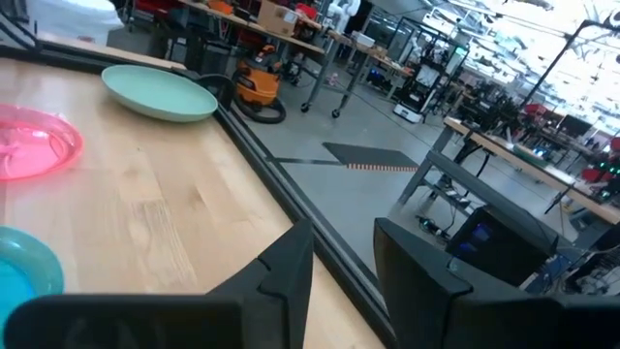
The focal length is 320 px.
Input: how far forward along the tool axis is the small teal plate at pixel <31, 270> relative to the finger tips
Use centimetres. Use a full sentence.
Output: Moving straight along its axis, the tool tip reaches the level of the small teal plate at pixel <31, 270> after 11.1 centimeters.
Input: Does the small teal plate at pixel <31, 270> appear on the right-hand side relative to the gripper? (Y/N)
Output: N.
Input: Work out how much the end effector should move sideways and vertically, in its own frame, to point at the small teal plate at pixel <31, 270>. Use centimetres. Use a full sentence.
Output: To center the small teal plate at pixel <31, 270> on the tool axis, the gripper moves 23.5 centimeters left and 10.2 centimeters down.
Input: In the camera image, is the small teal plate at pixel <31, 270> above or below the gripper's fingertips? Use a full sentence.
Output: In the camera image, the small teal plate at pixel <31, 270> is below the gripper's fingertips.
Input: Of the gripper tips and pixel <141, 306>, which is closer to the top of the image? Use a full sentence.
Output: The gripper tips are closer to the top edge than pixel <141, 306>.
